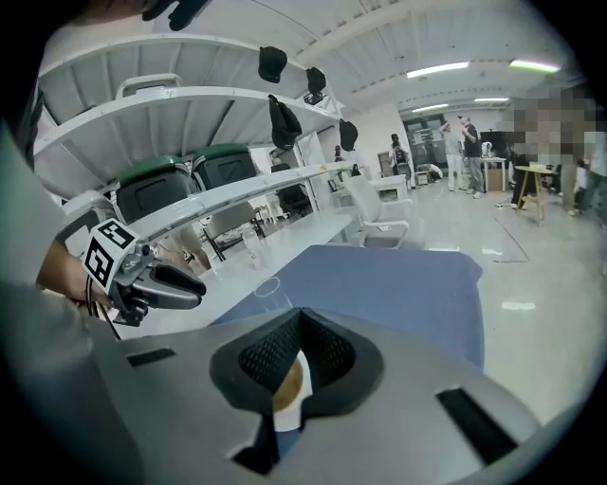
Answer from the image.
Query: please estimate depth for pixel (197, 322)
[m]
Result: 0.464 m
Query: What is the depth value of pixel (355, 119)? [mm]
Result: 3591 mm
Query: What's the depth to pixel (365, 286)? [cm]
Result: 36.0 cm
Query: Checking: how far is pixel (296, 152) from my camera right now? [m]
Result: 1.550 m
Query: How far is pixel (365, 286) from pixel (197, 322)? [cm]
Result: 64.3 cm
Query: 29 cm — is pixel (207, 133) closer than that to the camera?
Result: no
